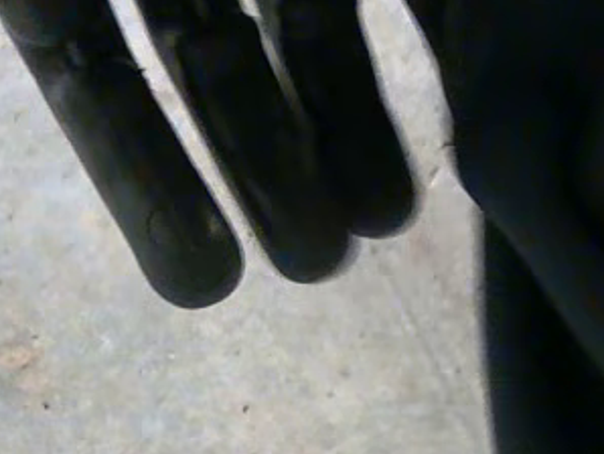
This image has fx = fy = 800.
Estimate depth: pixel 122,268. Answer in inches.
21.4 in
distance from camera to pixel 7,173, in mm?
555 mm
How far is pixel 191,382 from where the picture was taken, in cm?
52.7 cm
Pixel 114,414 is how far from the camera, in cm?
51.7 cm
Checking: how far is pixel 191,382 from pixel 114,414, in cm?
5.1 cm
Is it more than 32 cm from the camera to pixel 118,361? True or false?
true
